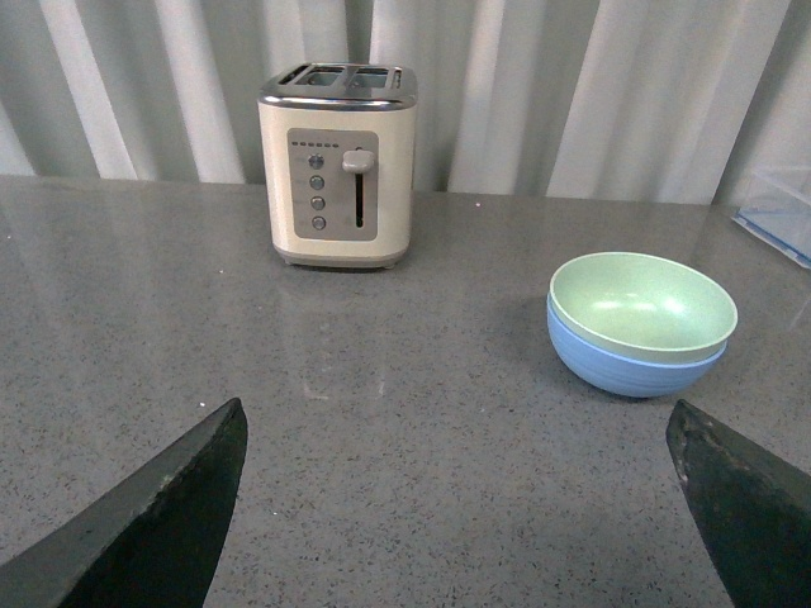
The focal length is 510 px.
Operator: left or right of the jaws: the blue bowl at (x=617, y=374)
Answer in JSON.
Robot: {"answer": "right"}
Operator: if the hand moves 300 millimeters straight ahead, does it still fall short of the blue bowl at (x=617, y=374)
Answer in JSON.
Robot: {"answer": false}
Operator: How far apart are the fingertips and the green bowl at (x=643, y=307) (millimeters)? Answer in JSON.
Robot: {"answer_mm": 401}
